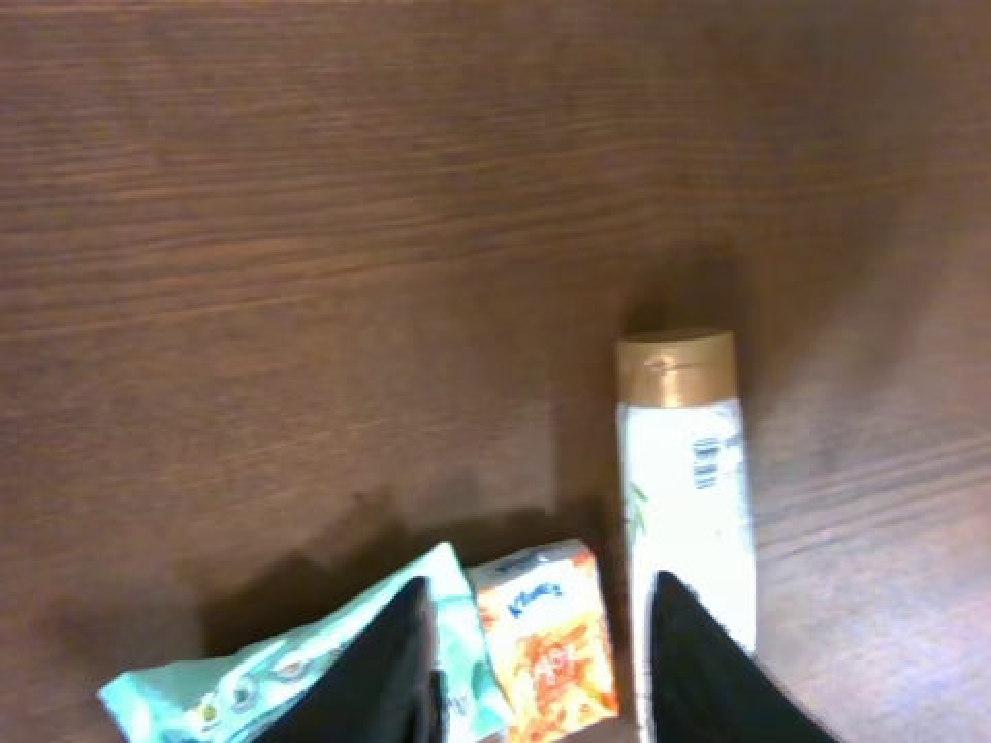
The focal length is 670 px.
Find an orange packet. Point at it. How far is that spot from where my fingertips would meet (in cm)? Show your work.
Where the fingertips would meet: pixel (540, 610), depth ≈ 9.5 cm
Orange packet: pixel (537, 587), depth ≈ 26.7 cm
Ahead = object depth - fingertip depth = 26.7 - 9.5 = 17.2 cm
Right of the fingertips ≈ -0.3 cm
Down from the fingertips ≈ 5.2 cm
Total distance = sqrt(ahead^2 + right^2 + down^2) = sqrt(17.2^2 + (-0.3)^2 + 5.2^2) = 18.0 cm
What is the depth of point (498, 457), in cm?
28.2
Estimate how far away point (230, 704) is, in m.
0.223
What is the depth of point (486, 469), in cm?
28.1
